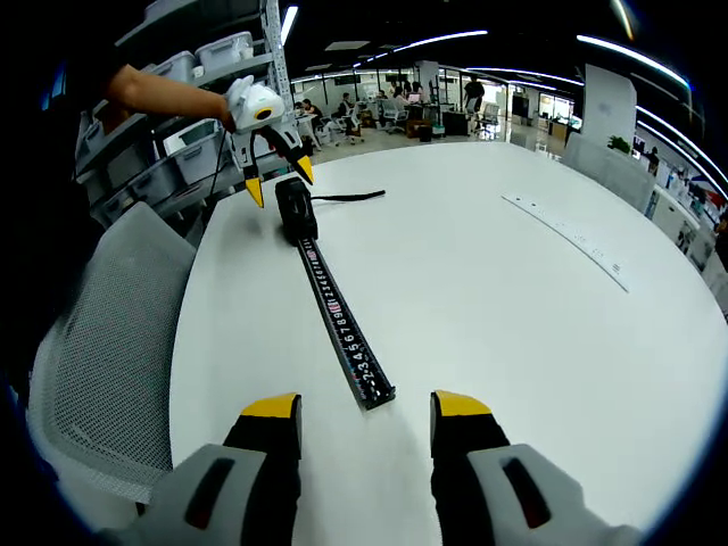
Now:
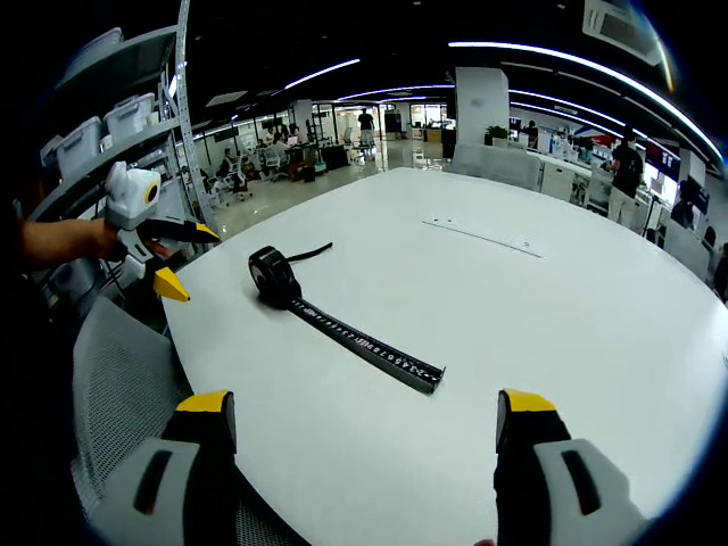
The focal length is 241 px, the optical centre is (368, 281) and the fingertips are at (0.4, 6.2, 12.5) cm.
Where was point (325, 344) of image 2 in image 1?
[304, 293]
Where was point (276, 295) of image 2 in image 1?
[290, 229]
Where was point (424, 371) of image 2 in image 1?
[373, 376]
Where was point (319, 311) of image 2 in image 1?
[320, 256]
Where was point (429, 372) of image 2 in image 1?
[377, 381]
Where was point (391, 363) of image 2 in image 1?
[343, 347]
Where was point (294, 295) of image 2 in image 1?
[308, 233]
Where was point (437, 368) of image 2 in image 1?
[388, 382]
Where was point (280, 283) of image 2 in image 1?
[295, 218]
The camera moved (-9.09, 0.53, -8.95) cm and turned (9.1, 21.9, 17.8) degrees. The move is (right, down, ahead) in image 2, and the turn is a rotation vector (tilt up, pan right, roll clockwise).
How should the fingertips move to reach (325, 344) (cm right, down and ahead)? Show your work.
Match in image 1: (304, 293)
Lens distortion: small
With the camera's turn undone = (304, 293) rotated by (-9.1, -21.9, -17.8) degrees = (201, 379)
Disparity in x = 201 - 325 = -124 px
Pixels from centre = 201 - 368 = -167 px
Depth = (focal length * move right - pixels from centre * move ahead) / disparity = (241 * (-9.09) - (-167) * (-8.95)) / (-124) = (-2190.69 - 1494.65) / (-124) = -3685.34 / (-124) = 29.7 cm
Right of the camera ≈ -5.4 cm
Down from the camera ≈ 8.0 cm
Offset = (right, down, depth) - fingertips = (-5.4, 8.0, 29.7) - (0.4, 6.2, 12.5) = (-5.8, 1.8, 17.2) cm
If I closed now, would that point be between the fingertips? no
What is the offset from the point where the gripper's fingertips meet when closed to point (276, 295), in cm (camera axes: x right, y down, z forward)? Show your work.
Match in image 1: (290, 229)
Lens distortion: small
With the camera's turn undone = (290, 229) rotated by (-9.1, -21.9, -17.8) degrees = (161, 309)
Disparity in x = 161 - 276 = -115 px
Pixels from centre = 161 - 368 = -207 px
Depth = (focal length * move right - pixels from centre * move ahead) / disparity = (241 * (-9.09) - (-207) * (-8.95)) / (-115) = (-2190.69 - 1852.65) / (-115) = -4043.34 / (-115) = 35.2 cm
Right of the camera ≈ -14.0 cm
Down from the camera ≈ 2.1 cm
Offset = (right, down, depth) - fingertips = (-14.0, 2.1, 35.2) - (0.4, 6.2, 12.5) = (-14.4, -4.1, 22.7) cm
If I closed now, would that point be between the fingertips? no
